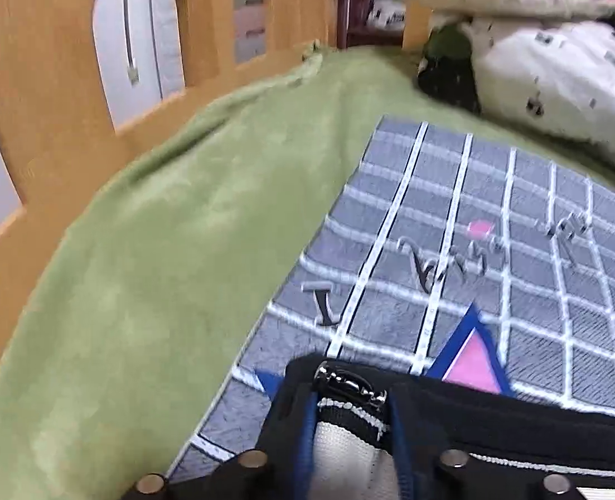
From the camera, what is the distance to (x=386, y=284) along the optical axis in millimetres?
186

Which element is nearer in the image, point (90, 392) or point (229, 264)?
point (90, 392)

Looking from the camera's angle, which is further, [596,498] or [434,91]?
[434,91]

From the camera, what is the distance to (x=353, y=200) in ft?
0.801

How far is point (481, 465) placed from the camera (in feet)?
0.200

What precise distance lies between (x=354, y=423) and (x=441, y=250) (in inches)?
5.38

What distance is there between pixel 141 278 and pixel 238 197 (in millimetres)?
99

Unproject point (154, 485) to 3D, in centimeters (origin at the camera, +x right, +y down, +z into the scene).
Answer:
(-3.9, 5.3, 6.1)

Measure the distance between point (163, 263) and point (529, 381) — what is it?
22.1cm

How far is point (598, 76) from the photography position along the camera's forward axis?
0.269m

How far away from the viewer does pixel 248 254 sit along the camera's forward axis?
211 mm

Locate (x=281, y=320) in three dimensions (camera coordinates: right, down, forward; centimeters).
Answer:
(-1.4, 3.5, 17.2)

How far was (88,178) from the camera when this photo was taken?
24.3cm

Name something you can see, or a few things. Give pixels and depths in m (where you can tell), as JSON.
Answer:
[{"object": "grey checked blanket", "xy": [552, 264], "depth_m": 0.195}, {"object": "green cover", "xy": [134, 275], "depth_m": 0.200}, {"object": "white patterned quilt", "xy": [580, 80], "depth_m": 0.284}, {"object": "wooden bed rail", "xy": [51, 47]}]

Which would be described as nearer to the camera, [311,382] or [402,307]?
[311,382]

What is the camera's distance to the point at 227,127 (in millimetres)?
359

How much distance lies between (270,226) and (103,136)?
181 millimetres

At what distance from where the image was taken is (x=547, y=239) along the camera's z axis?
0.215 m
